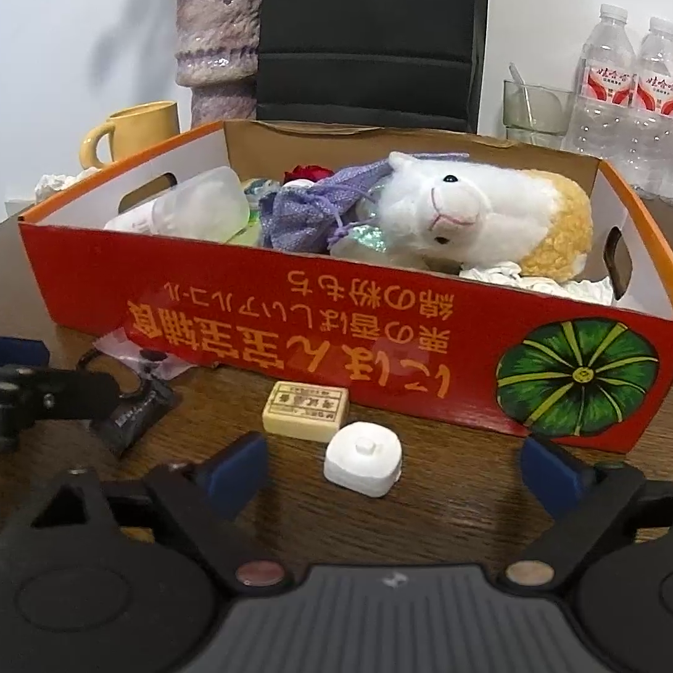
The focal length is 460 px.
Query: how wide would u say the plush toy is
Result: roughly 0.050m
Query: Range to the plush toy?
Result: roughly 0.197m
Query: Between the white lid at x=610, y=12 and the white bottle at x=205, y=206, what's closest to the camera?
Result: the white bottle
